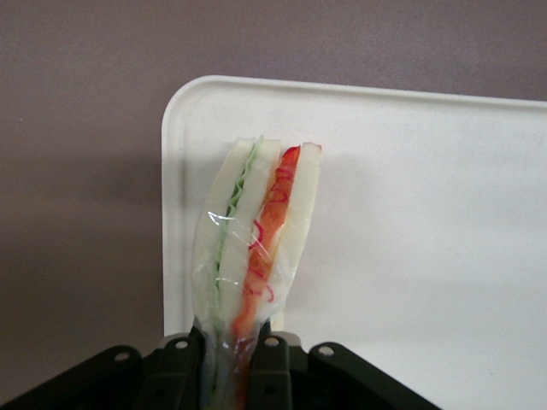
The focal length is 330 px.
Is the wrapped sandwich at column 256, row 248 further back in the scene than the spot at pixel column 124, row 133? Yes or no?
=> No
Between the spot at pixel column 45, row 70 and the spot at pixel column 20, row 333, which is further from where the shot was taken?
=> The spot at pixel column 20, row 333
Quick one: depth of the spot at pixel column 124, row 69?
=> Approx. 208 mm
the depth at the spot at pixel column 17, row 73?
=> Approx. 212 mm
Tell me the distance from the viewpoint to the spot at pixel column 249, row 131.
=> Approx. 211 mm
Tell me if the spot at pixel column 180, row 262 is nearer to the camera than 150 mm. Yes or no?
=> No
The spot at pixel column 180, row 262 to the wrapped sandwich at column 256, row 248, how far?
=> Approx. 119 mm
